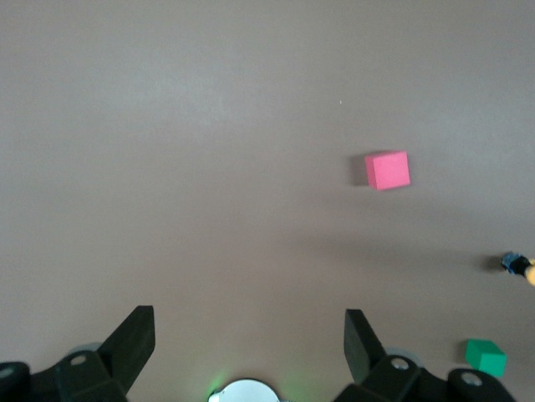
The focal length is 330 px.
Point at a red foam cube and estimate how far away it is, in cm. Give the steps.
Pixel: (387, 167)
Endpoints: (367, 173), (408, 167)
Apparent size = √((408 - 367)² + (173 - 167)²) = 41 px
Actual size ≈ 7.2 cm
Depth = focal length × actual size / apparent size = 330 × 7.2 / 41 = 58.0 cm
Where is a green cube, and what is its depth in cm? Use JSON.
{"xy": [483, 356], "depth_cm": 64.9}
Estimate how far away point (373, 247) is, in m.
0.668
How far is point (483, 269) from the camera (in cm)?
66.6
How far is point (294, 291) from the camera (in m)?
0.696
